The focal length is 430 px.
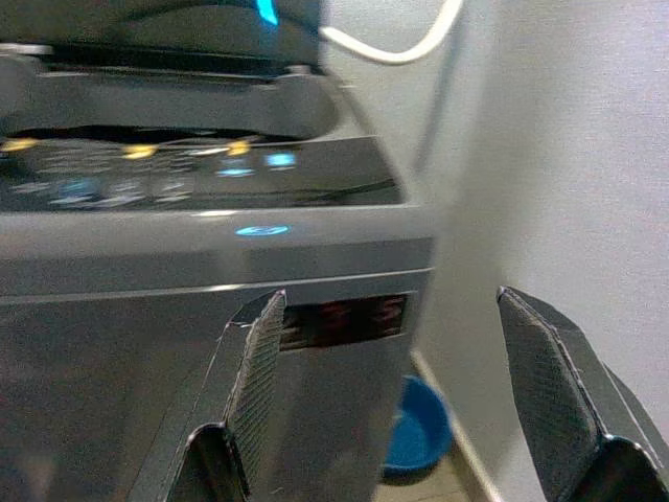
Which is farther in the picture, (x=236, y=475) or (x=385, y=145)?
(x=385, y=145)

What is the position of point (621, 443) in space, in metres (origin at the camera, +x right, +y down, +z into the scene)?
(0.043, 0.030, 0.065)

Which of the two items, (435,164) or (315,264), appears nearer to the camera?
(315,264)

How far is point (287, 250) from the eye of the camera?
0.931 feet

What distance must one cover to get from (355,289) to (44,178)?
226 mm

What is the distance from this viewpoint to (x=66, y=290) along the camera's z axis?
0.258 m

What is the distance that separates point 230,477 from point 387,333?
11.20 inches

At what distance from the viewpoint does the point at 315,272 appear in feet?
0.971

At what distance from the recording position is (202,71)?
1.916 feet

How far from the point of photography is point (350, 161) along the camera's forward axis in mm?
362

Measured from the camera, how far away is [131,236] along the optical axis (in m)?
0.263

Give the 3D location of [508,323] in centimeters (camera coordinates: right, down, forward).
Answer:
(4.3, 1.9, 10.7)

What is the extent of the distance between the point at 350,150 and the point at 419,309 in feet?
0.498

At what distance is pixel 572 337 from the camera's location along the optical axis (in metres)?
0.084

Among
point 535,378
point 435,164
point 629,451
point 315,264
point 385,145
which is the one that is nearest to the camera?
point 629,451

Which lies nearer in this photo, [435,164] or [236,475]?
[236,475]

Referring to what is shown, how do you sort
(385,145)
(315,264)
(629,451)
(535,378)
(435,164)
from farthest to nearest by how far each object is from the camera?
(435,164) → (385,145) → (315,264) → (535,378) → (629,451)

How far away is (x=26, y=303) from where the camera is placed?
10.10 inches

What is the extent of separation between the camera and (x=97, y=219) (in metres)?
0.265

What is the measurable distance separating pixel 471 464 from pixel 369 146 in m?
0.808

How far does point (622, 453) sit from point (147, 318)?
27.6 cm

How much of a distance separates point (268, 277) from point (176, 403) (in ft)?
0.705

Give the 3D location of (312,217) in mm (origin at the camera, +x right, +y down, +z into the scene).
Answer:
(-18, -23, 299)
